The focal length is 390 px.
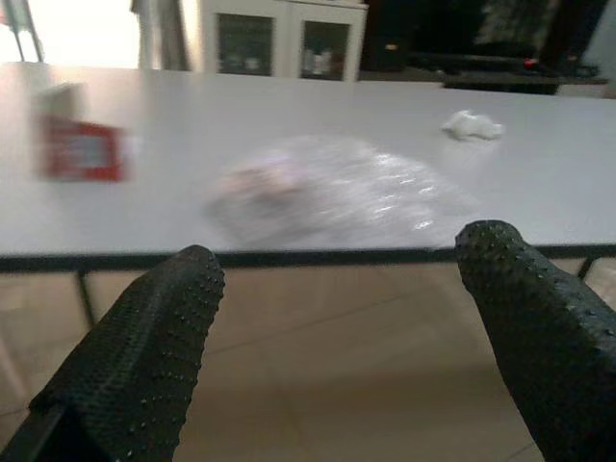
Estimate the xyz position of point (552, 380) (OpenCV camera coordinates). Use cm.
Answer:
(4.0, 2.5, 6.5)

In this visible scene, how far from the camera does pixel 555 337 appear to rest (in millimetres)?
65

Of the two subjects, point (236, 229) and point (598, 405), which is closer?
point (598, 405)

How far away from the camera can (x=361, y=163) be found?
31.8 cm

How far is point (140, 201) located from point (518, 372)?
0.284 metres

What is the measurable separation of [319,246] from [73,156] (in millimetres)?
202

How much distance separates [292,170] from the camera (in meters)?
0.279

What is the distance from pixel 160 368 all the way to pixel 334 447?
2.765 feet

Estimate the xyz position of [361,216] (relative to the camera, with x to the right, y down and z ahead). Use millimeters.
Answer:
(37, -12, 293)

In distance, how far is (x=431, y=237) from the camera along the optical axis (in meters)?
0.287

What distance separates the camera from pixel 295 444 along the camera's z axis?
31.34 inches

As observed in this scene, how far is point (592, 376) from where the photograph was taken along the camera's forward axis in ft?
0.191

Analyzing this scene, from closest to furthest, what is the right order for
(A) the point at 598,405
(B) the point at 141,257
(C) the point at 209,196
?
(A) the point at 598,405
(B) the point at 141,257
(C) the point at 209,196

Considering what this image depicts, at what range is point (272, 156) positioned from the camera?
0.298m

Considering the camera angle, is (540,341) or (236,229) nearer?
(540,341)

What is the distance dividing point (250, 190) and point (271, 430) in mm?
696

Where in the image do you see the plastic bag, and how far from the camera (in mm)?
[336, 192], 283 mm

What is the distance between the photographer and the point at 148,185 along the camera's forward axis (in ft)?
1.046
